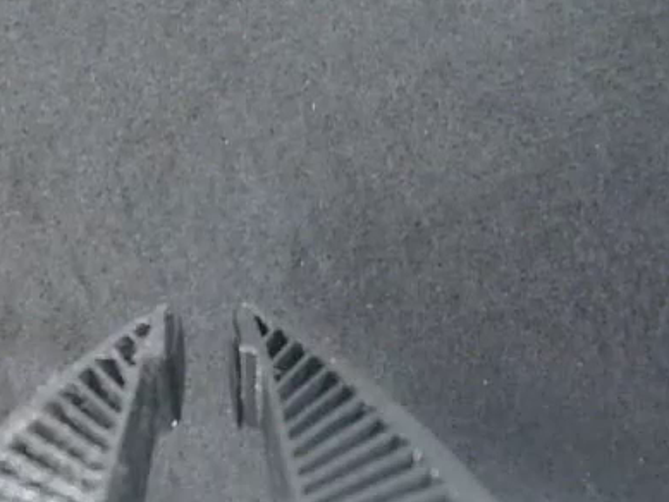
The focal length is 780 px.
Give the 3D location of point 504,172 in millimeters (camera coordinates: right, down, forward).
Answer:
(36, -17, 171)

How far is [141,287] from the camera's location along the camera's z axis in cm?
17.4

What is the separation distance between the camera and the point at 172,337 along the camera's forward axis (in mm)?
125

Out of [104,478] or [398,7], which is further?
[398,7]

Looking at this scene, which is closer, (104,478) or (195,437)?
(104,478)

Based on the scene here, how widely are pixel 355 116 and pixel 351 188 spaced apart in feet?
0.06

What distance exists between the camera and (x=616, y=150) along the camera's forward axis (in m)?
0.17

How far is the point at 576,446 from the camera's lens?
6.29 inches

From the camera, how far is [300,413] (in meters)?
0.11

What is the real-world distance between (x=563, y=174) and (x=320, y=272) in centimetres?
5.5

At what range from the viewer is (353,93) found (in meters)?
0.18

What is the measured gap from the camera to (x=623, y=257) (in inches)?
6.52

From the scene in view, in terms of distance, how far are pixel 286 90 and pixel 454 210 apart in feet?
0.15

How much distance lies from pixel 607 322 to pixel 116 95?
0.394 feet

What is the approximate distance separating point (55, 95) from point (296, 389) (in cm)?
11.1

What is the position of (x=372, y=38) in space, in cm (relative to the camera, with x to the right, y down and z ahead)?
(0.9, -4.9, 17.9)

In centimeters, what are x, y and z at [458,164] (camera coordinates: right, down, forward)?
(2.7, -1.9, 17.2)

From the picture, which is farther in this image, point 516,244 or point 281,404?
point 516,244

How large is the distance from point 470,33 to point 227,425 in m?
0.10

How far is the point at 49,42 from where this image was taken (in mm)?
188

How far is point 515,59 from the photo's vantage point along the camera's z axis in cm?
17.5
